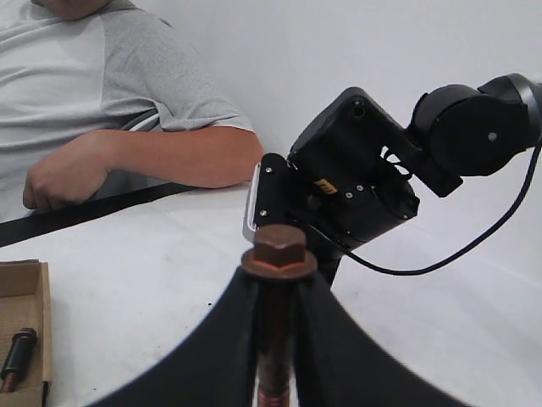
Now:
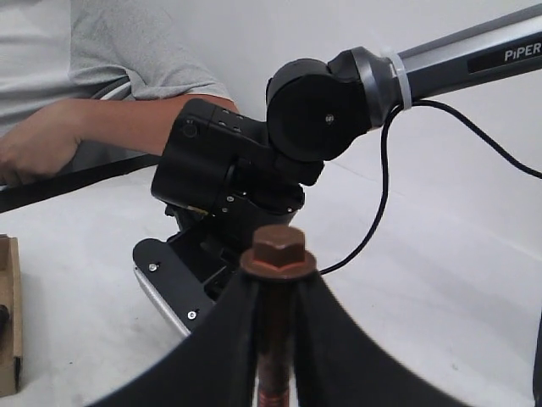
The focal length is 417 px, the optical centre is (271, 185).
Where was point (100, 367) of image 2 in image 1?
hidden
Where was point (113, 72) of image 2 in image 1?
[143, 104]
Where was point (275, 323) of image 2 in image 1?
on the gripper
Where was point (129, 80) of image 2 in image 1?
[157, 112]
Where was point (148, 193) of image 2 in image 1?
[171, 221]
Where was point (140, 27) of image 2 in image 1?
[170, 62]
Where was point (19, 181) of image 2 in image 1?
[49, 206]
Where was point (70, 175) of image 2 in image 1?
[96, 202]
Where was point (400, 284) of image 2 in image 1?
[421, 322]
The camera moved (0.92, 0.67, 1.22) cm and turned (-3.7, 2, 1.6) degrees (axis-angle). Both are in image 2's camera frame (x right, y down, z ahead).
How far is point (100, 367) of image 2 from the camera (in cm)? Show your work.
Same point in image 1: hidden, so can't triangulate
Depth by eye: about 35.9 cm
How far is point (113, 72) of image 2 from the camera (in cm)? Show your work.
Same point in image 1: (143, 104)
Lens distortion: small
Without the rotation = (143, 104) rotated by (3.7, -2, -1.6) degrees = (122, 78)
Disparity in x = 122 - 113 = 9 px, too small to triangulate
Depth by eye: about 69.2 cm
